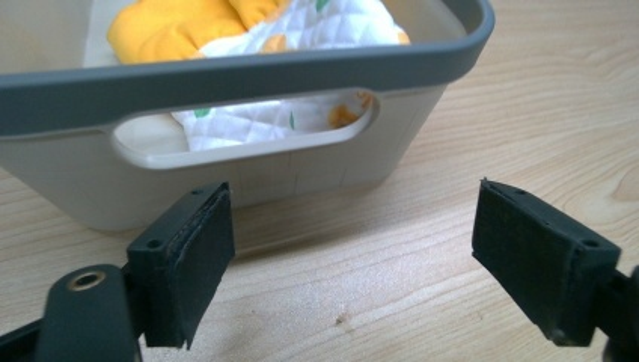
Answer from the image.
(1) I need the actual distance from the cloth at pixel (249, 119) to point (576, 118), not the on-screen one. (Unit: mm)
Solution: Around 241 millimetres, point to point.
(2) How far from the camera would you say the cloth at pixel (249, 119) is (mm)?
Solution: Roughly 154 millimetres.
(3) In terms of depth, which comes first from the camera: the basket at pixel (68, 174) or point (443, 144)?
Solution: That's the basket at pixel (68, 174).
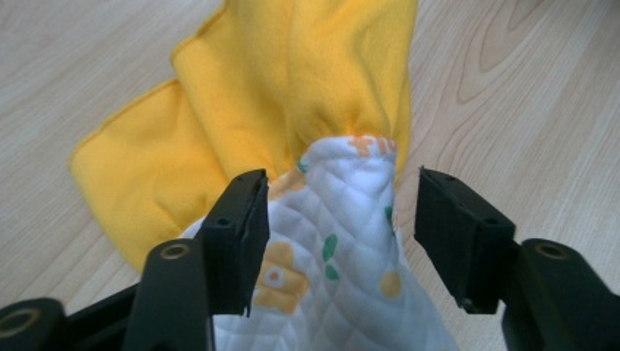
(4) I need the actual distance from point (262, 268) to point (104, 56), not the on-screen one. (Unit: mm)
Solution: Around 169 millimetres, point to point.
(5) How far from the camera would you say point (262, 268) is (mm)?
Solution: Roughly 124 millimetres.
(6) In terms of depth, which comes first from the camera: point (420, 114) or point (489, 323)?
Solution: That's point (489, 323).
